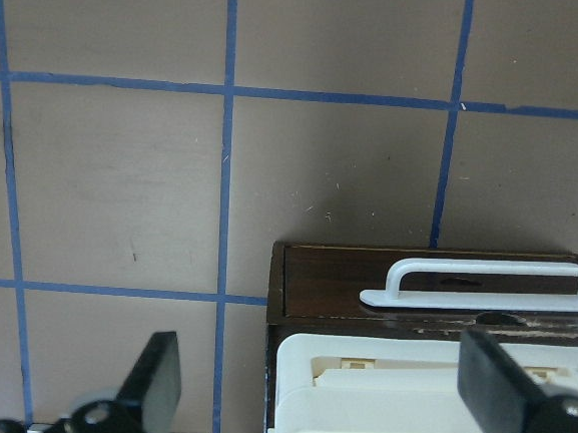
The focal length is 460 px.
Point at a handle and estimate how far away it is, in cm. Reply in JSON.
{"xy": [390, 298], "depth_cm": 37.7}
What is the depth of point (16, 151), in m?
0.510
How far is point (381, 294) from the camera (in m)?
0.388
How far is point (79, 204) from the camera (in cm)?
52.1
